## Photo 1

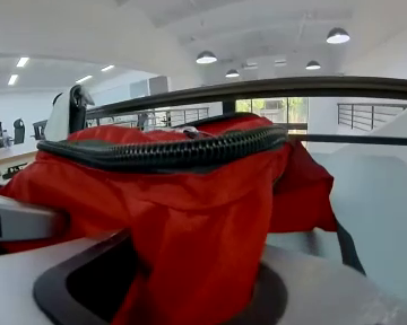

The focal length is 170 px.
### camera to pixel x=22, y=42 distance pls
1.34 meters

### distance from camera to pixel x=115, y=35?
2.92 meters

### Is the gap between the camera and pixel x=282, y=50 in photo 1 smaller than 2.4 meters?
No

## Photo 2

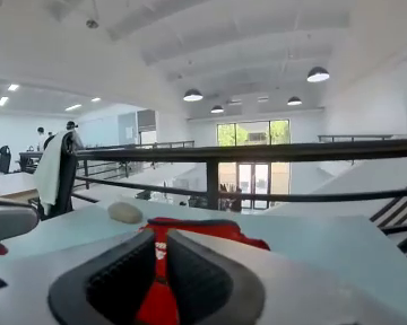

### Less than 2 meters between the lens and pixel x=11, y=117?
No

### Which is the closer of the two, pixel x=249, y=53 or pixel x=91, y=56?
Pixel x=91, y=56

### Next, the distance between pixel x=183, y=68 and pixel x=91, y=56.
3.02 meters

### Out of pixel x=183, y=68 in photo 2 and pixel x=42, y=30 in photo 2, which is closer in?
Pixel x=42, y=30 in photo 2

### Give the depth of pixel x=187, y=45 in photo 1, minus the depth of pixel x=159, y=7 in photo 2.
2.69 meters

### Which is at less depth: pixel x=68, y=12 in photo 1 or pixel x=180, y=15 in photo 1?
Pixel x=68, y=12 in photo 1

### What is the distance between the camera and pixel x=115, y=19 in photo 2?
2.57 meters

